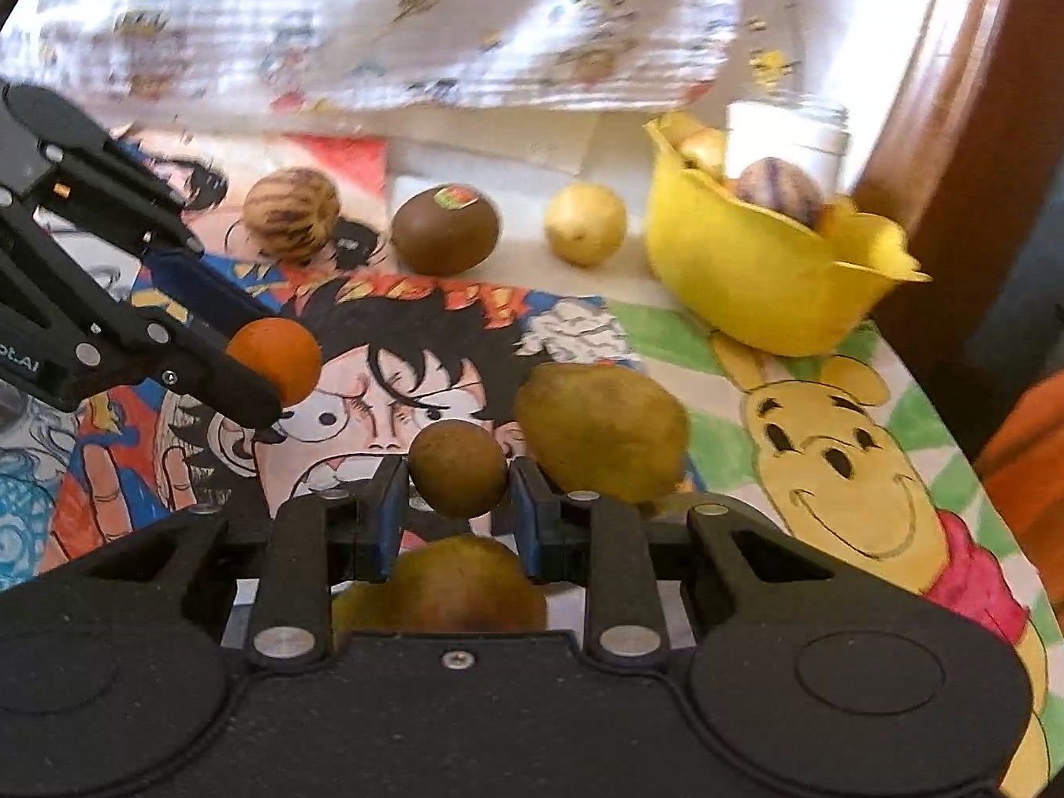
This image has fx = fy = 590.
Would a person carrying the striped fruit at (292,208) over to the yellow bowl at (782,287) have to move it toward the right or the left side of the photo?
right
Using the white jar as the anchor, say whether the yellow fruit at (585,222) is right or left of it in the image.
left
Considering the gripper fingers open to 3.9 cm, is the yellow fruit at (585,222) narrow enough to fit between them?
nope
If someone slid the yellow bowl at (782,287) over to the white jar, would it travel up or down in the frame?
up
